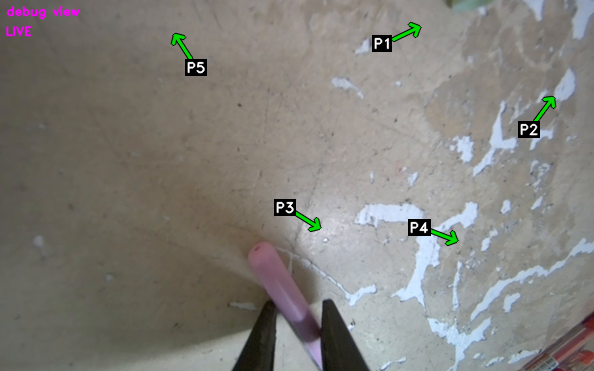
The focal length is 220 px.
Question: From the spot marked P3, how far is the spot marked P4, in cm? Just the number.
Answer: 8.0

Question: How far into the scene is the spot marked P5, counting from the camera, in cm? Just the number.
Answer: 6.1

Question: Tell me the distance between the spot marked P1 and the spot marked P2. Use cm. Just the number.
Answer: 8.8

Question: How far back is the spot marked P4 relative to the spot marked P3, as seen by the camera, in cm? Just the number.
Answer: 2.6

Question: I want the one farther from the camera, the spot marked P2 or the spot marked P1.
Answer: spot marked P2

